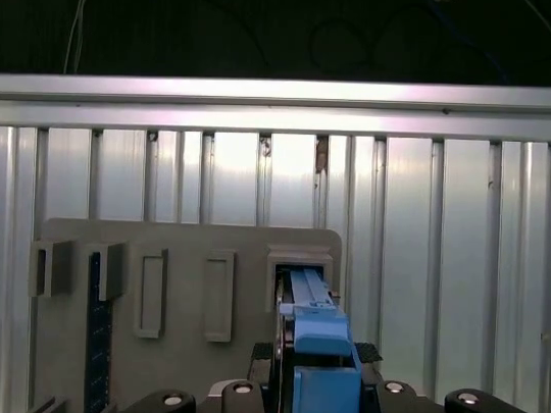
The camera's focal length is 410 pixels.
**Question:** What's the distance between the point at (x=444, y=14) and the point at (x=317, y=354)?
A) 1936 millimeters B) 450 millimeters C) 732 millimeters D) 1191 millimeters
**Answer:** D

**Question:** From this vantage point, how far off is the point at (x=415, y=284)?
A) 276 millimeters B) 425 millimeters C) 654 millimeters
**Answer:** A

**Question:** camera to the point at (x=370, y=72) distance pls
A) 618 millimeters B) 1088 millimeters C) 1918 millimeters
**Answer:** B

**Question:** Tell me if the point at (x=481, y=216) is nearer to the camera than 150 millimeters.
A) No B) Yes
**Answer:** A

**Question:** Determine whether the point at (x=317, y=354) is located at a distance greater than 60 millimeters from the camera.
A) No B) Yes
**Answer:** B

